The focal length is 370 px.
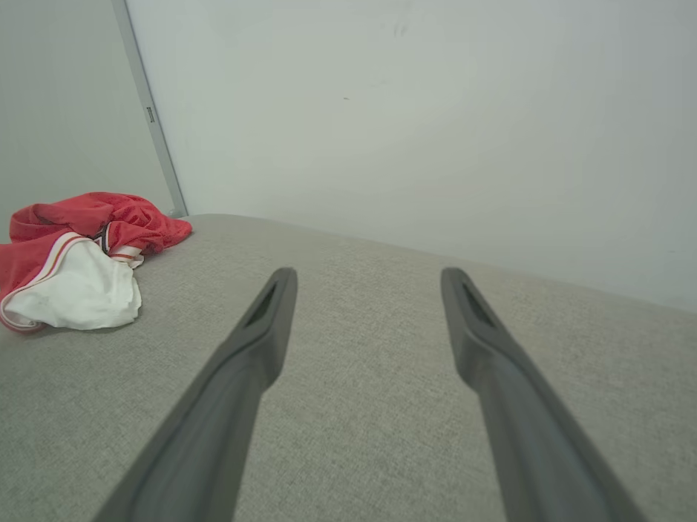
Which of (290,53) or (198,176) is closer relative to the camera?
(290,53)

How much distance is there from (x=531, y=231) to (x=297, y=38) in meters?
0.504

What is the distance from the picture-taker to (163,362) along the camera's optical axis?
27.8 centimetres

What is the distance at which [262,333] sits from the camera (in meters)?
0.082

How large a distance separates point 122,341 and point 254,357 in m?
0.285

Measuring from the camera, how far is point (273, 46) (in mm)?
657

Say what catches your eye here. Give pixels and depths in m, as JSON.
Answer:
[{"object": "garment", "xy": [77, 262], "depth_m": 0.370}]

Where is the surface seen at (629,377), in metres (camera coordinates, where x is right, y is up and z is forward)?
(0.184, -0.076, 0.225)

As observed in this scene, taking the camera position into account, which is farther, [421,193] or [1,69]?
[1,69]

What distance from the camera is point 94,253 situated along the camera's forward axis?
0.382 meters

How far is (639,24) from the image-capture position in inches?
14.27

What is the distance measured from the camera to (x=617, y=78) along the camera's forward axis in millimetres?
393

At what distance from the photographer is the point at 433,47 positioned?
19.58 inches

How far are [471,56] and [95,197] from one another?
0.528 m

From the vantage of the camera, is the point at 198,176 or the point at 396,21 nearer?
the point at 396,21

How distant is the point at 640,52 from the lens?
0.371 meters

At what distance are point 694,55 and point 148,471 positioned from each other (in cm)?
55.2

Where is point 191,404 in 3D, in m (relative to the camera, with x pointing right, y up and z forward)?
(-0.029, -0.026, 0.067)
